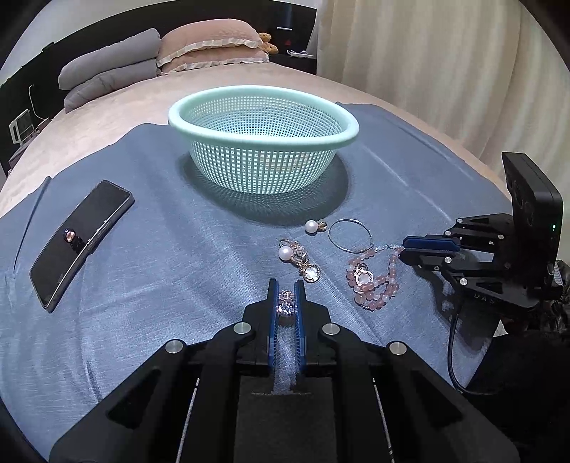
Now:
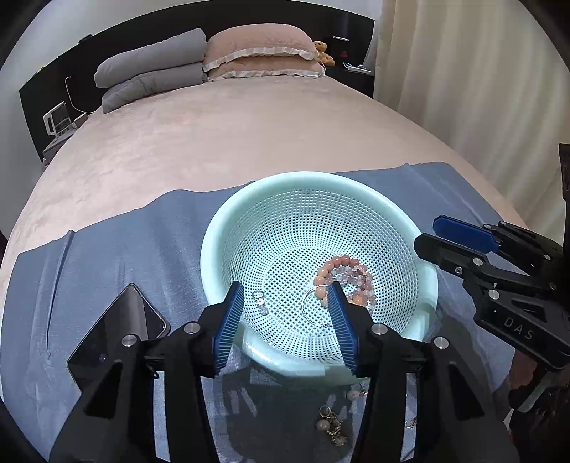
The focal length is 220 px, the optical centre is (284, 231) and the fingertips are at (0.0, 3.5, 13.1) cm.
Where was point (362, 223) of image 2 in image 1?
[301, 117]
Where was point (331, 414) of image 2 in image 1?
[292, 241]
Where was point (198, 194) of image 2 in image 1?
[163, 126]
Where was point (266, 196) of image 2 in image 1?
[219, 97]
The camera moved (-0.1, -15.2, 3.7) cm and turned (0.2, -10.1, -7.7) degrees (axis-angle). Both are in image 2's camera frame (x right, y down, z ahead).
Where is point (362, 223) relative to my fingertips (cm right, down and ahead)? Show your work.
Same point in image 1: (301, 117)
Lens distortion: too large to triangulate
Depth ≈ 24.9 cm
Right of the camera ≈ 9.2 cm
Down from the camera ≈ -0.9 cm
From the fingertips = (right, down, depth) - fingertips = (9.2, -0.9, 24.9) - (0.0, 3.5, 13.1) = (9.2, -4.4, 11.8) cm
Between the fingers? no
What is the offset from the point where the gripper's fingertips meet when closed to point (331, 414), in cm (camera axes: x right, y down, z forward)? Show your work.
Same point in image 1: (292, 241)
Lens distortion: too large to triangulate
Depth ≈ 14.7 cm
Right of the camera ≈ 4.3 cm
Down from the camera ≈ 16.8 cm
From the fingertips = (right, down, depth) - fingertips = (4.3, 16.8, 14.7) - (0.0, 3.5, 13.1) = (4.3, 13.3, 1.6) cm
Between the fingers? no
